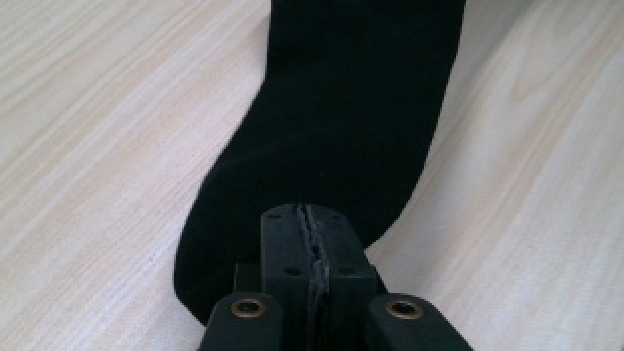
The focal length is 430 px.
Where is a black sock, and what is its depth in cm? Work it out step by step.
Position in the image: (329, 145)
Edge pixels: (244, 119), (415, 182)
Apparent span = √((415 - 244)² + (182 - 119)²) = 182 px
Physical span ≈ 7.6 cm
Distance from the camera = focal length · physical span / apparent span = 430 · 7.6 / 182 = 18.0 cm
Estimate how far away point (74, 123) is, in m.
0.19
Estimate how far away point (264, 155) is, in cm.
16.9
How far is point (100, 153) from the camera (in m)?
0.18
